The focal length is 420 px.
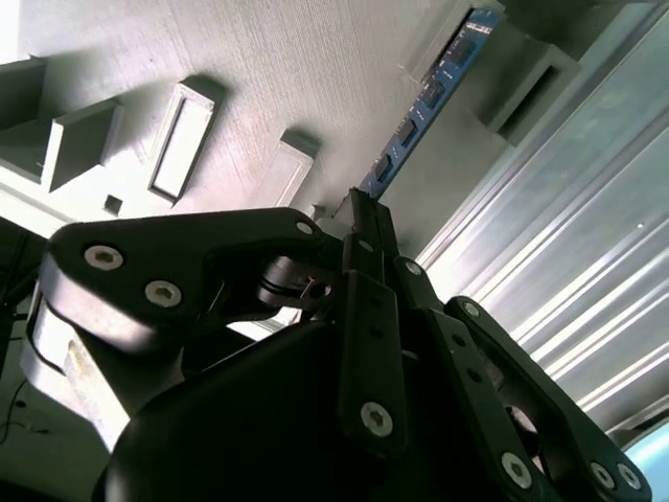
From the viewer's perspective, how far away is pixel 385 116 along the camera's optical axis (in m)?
0.181

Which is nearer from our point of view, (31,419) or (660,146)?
(660,146)

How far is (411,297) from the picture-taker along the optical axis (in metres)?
0.115

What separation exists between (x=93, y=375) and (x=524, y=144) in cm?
18.9

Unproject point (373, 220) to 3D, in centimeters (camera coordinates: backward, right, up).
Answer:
(-14.8, 1.4, 1.0)

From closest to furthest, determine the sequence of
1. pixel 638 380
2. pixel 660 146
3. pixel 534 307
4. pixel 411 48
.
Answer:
pixel 411 48, pixel 660 146, pixel 534 307, pixel 638 380

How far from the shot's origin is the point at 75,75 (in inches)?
7.06

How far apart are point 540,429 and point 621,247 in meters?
0.161

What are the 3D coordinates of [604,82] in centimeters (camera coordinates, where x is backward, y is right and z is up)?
(-17.4, 11.6, 7.1)

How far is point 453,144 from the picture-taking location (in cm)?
18.6

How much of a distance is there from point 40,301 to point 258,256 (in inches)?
1.82

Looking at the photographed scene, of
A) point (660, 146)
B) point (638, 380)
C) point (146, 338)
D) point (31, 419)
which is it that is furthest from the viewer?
point (31, 419)

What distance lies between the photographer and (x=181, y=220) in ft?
0.310

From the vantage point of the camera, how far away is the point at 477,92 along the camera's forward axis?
17.3 cm

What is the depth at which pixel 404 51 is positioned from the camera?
0.548ft

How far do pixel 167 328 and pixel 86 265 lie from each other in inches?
0.73

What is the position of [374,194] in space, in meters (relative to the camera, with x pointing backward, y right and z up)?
(-0.165, 0.017, 0.021)

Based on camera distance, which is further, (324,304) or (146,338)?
(324,304)

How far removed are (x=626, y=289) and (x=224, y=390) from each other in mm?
242

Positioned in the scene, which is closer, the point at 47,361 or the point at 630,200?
the point at 47,361

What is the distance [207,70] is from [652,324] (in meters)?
0.276

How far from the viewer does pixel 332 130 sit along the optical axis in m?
0.185

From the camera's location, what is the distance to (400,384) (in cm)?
7.7
